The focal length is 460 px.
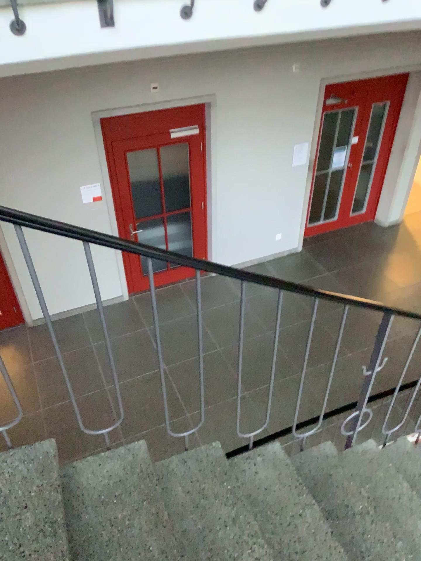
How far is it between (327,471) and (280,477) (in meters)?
0.29

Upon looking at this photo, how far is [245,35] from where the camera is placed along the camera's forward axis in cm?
170

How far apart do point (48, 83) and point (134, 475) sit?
3918mm

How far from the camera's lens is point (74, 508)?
1.49m

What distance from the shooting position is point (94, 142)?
4848mm

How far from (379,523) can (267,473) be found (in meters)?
0.51

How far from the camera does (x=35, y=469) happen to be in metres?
1.43

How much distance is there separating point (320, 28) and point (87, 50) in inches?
35.2

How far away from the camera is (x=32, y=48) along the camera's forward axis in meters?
1.50

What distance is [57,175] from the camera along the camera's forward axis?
15.9 ft

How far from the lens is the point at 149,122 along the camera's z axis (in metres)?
4.92

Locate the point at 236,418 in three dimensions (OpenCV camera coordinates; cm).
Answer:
(13, 68, 219)

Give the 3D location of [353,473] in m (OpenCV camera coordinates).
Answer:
(0.68, 0.94, 2.19)

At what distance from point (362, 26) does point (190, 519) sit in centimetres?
200

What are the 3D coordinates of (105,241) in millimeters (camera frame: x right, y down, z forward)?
(-233, -75, 1034)

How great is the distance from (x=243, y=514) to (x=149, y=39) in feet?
5.65

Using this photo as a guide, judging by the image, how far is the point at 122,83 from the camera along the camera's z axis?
4.66 metres

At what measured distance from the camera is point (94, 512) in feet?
4.84
